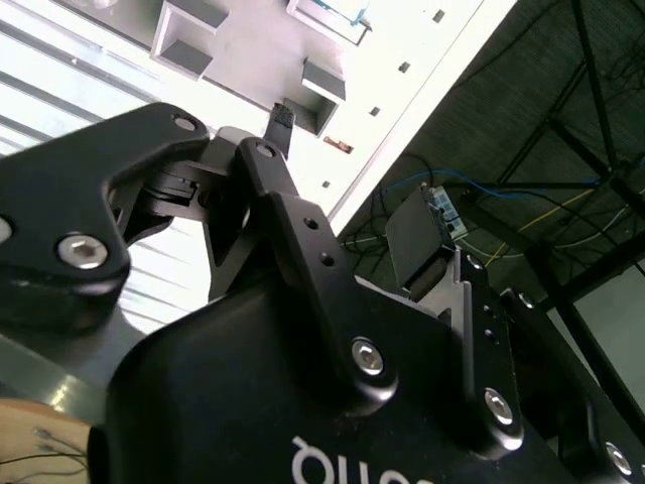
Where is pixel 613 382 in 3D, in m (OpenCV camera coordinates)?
(0.758, 0.368, 1.021)

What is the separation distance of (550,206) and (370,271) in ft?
2.254

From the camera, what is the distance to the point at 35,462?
103.6cm

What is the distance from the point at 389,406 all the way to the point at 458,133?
127.5cm

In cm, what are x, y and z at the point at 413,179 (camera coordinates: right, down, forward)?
(31.1, -20.2, 133.1)

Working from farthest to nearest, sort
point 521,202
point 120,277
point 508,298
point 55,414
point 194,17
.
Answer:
point 521,202, point 55,414, point 194,17, point 508,298, point 120,277

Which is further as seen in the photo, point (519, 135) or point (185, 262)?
point (519, 135)

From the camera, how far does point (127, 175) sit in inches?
3.19

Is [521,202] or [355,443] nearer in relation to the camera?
[355,443]

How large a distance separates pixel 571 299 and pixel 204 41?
1268 millimetres

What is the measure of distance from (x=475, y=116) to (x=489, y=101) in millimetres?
55

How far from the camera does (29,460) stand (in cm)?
103.0

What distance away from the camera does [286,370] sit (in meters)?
0.068

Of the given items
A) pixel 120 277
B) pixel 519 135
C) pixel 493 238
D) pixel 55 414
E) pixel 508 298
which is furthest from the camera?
pixel 493 238

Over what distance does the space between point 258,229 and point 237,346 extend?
3.5 centimetres

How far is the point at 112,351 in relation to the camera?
64 mm

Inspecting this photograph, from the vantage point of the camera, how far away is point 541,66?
43.05 inches

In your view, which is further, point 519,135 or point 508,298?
point 519,135

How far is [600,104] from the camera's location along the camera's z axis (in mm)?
921

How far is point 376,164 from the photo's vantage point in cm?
35.3

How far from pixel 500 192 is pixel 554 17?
485 millimetres

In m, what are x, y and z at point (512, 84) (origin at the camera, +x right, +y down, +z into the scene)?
(0.546, -0.445, 1.126)

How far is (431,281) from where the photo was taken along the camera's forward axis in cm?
12.5
